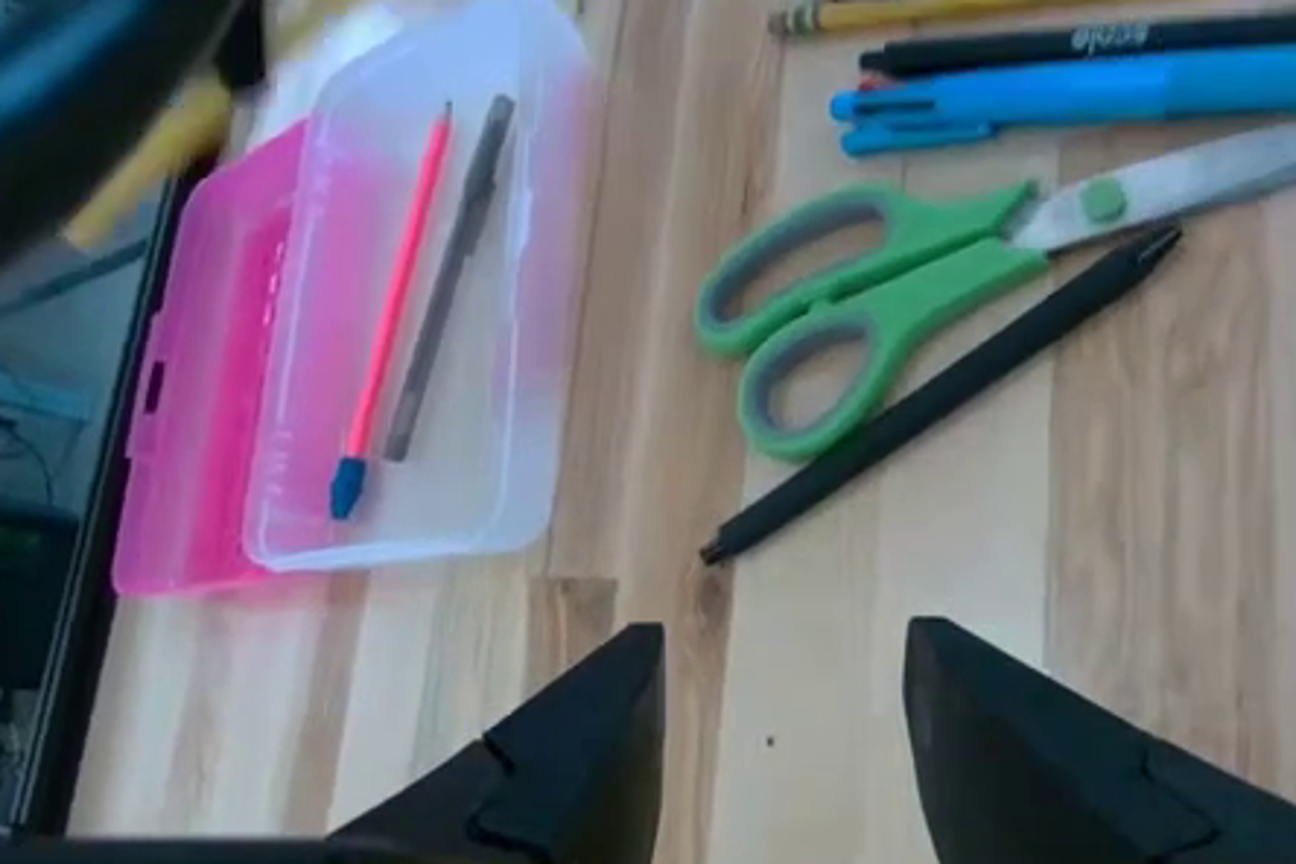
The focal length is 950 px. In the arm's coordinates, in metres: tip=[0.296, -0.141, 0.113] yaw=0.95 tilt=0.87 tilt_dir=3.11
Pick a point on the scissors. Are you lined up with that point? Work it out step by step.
Scissors: at (888, 275)
Going straight down, the gripper lands at: (1068, 746)
Error right in the image ≈ -0.029 m
Error up in the image ≈ 0.125 m
Image right, in the arm's axes = (cos(yaw), sin(yaw)) = (cos(0.95), sin(0.95)) = (0.582, 0.813)
Image up, in the arm's axes = (-sin(yaw), cos(yaw)) = (-0.813, 0.582)
Move = error right · image right + error up · image up = -0.029 · (0.582, 0.813) + 0.125 · (-0.813, 0.582) = (-0.119, 0.049) m
Goal = tip + move = (0.296, -0.141) + (-0.119, 0.049) = (0.177, -0.092) m
Length of the move = √((-0.119)² + 0.049²) = 0.129 m
Lined up (within 0.02 m)? 0.129 ≥ 0.02, so no
